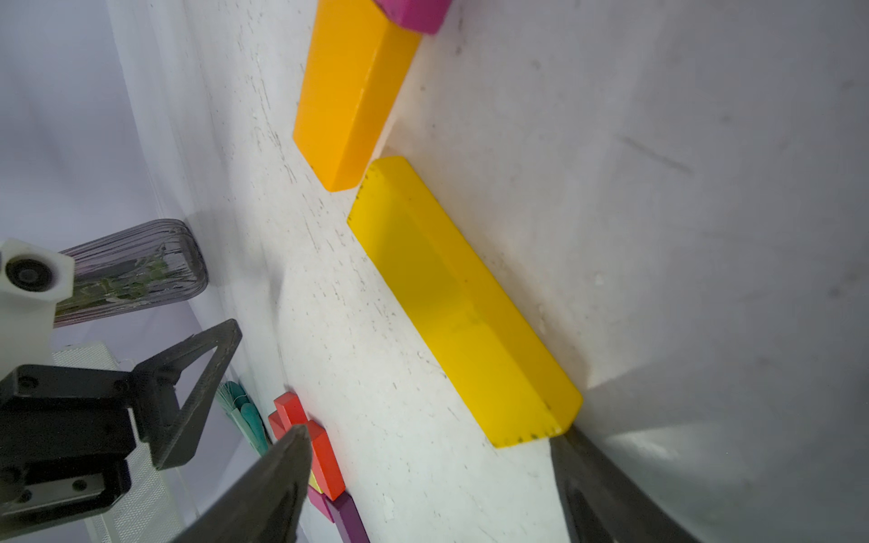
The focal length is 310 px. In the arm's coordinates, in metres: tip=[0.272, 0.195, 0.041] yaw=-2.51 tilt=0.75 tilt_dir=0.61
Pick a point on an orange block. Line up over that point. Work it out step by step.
Orange block: at (324, 466)
Where the gripper would land: (483, 386)
Offset right in the picture ~ -0.137 m
Offset up in the picture ~ -0.174 m
Picture right, in the arm's axes = (cos(yaw), sin(yaw)) = (cos(-2.51), sin(-2.51)) = (-0.807, -0.590)
Picture up, in the arm's axes = (-sin(yaw), cos(yaw)) = (0.590, -0.807)
Move = offset right * picture right + offset up * picture up = -0.137 * (-0.807, -0.590) + (-0.174) * (0.590, -0.807) = (0.008, 0.221) m
Goal = tip + move = (0.272, 0.195) + (0.008, 0.221) = (0.280, 0.416) m
Length of the move = sqrt(0.008**2 + 0.221**2) = 0.221 m
Lined up to begin with (within 0.02 m)? 0.221 >= 0.02, so no
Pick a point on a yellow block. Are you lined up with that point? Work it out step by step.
Yellow block: at (523, 400)
Where the gripper would land: (483, 386)
Offset right in the picture ~ 0.021 m
Offset up in the picture ~ 0.020 m (measured in the arm's xy plane; from this camera angle, the point appears below the landing spot)
Picture right, in the arm's axes = (cos(yaw), sin(yaw)) = (cos(-2.51), sin(-2.51)) = (-0.807, -0.590)
Picture up, in the arm's axes = (-sin(yaw), cos(yaw)) = (0.590, -0.807)
Move = offset right * picture right + offset up * picture up = 0.021 * (-0.807, -0.590) + 0.020 * (0.590, -0.807) = (-0.005, -0.029) m
Goal = tip + move = (0.272, 0.195) + (-0.005, -0.029) = (0.267, 0.166) m
Length of the move = sqrt((-0.005)**2 + (-0.029)**2) = 0.029 m
Lined up (within 0.02 m)? 0.029 >= 0.02, so no
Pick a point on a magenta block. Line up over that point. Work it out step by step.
Magenta block: at (414, 21)
Where the gripper would land: (483, 386)
Offset right in the picture ~ -0.022 m
Offset up in the picture ~ 0.105 m
Picture right, in the arm's axes = (cos(yaw), sin(yaw)) = (cos(-2.51), sin(-2.51)) = (-0.807, -0.590)
Picture up, in the arm's axes = (-sin(yaw), cos(yaw)) = (0.590, -0.807)
Move = offset right * picture right + offset up * picture up = -0.022 * (-0.807, -0.590) + 0.105 * (0.590, -0.807) = (0.080, -0.072) m
Goal = tip + move = (0.272, 0.195) + (0.080, -0.072) = (0.352, 0.123) m
Length of the move = sqrt(0.080**2 + (-0.072)**2) = 0.108 m
Lined up to begin with (within 0.02 m)? 0.108 >= 0.02, so no
